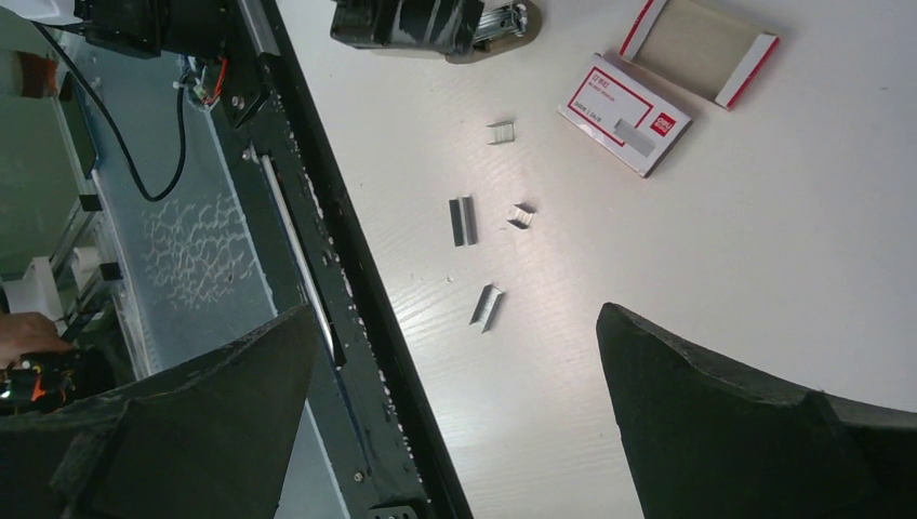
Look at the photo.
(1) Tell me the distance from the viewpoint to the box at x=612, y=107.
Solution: 26.3cm.
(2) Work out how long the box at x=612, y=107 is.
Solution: 6.6cm.
